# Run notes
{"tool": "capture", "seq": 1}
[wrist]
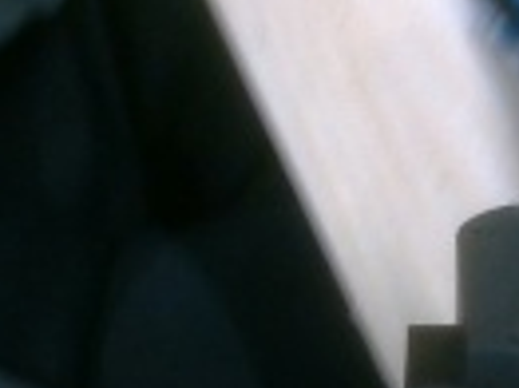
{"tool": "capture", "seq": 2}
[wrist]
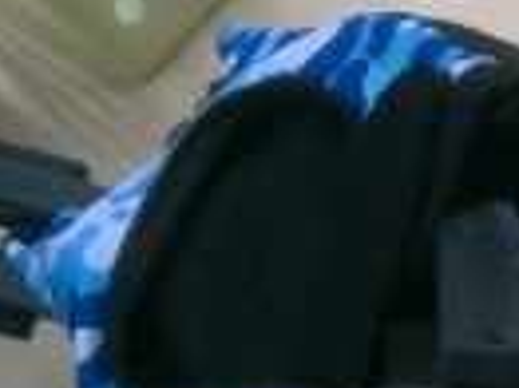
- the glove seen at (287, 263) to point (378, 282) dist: 1.6 centimetres
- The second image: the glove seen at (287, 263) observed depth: 10.6 centimetres
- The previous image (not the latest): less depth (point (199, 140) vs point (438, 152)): point (438, 152)
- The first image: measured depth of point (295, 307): 27.0 centimetres
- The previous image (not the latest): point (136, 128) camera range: 31.9 centimetres
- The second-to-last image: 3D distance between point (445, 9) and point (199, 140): 17.2 centimetres
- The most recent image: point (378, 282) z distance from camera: 9.4 centimetres
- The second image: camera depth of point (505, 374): 6.9 centimetres
